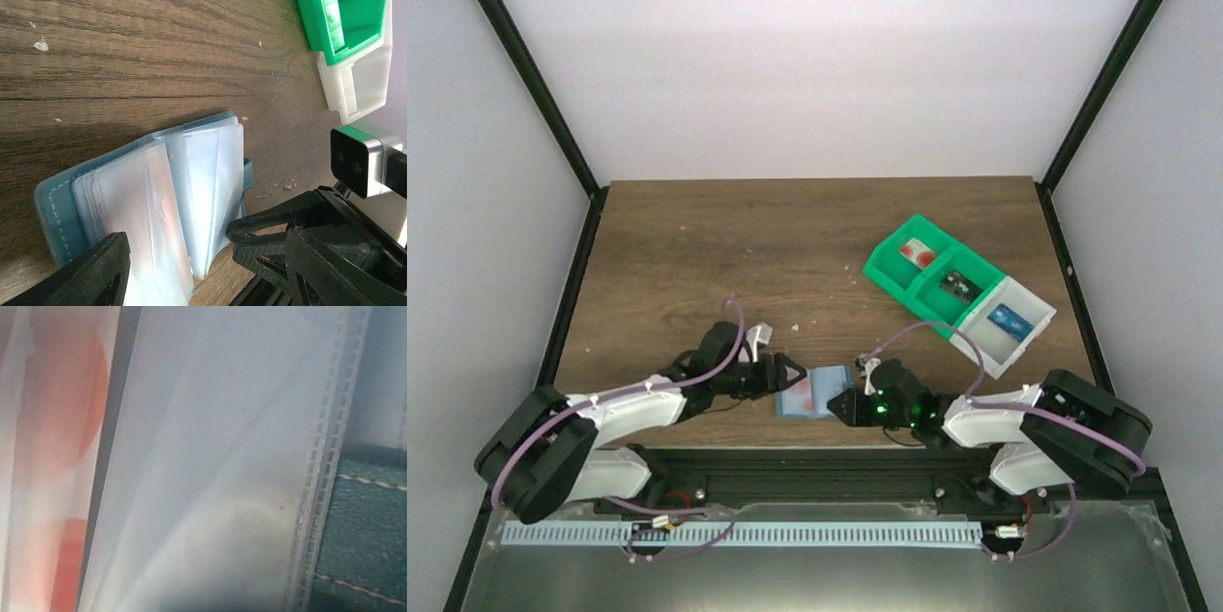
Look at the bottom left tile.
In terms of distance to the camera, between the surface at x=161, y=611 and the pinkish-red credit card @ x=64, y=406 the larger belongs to the pinkish-red credit card @ x=64, y=406.
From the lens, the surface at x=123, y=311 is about 11.8 cm away.
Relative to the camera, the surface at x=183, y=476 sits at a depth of 9.4 cm.
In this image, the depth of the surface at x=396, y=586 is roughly 7.0 cm.
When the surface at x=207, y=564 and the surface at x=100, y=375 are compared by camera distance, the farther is the surface at x=100, y=375.
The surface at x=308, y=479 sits 7.7 cm from the camera.
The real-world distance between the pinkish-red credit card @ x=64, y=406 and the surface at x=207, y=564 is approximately 6.0 cm.
